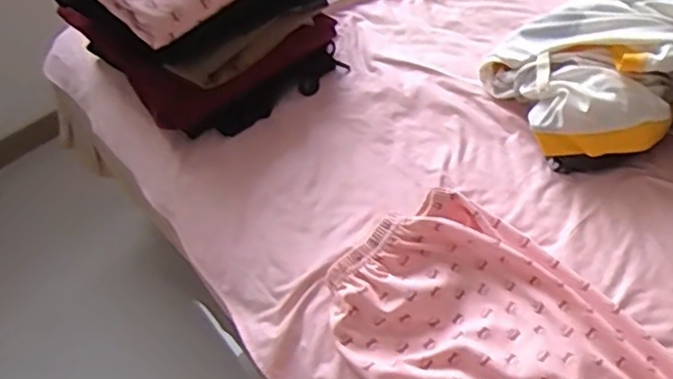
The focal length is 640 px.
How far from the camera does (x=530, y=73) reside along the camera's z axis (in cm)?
71.6

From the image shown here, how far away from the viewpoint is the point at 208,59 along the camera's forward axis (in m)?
0.760

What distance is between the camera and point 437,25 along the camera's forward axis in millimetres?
875

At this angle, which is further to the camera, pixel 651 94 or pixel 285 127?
pixel 285 127

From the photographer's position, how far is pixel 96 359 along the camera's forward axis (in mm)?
1630

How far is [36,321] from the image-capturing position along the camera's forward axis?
1520mm

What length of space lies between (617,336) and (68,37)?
2.868 ft

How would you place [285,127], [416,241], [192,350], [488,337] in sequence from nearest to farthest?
[488,337] < [416,241] < [285,127] < [192,350]

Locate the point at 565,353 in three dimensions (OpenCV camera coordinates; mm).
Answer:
(209, 149, 563)

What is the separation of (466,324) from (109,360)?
1.273 m

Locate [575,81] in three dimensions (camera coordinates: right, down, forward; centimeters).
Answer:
(26.5, -12.0, 67.5)

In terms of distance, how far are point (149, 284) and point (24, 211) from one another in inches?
12.04

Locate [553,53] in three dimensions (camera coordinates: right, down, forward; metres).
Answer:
(0.246, -0.154, 0.690)

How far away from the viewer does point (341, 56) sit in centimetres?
87.5

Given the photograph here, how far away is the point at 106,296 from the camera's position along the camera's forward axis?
1.569 meters

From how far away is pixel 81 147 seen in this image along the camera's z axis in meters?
1.209

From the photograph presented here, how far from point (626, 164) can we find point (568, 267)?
0.509 ft

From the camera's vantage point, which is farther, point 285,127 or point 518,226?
point 285,127

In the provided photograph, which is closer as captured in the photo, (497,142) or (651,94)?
(651,94)

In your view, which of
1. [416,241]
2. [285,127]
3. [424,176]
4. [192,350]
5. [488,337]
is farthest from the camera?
[192,350]

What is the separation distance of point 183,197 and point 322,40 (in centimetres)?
26.6

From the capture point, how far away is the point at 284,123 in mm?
824

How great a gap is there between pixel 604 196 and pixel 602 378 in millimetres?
210
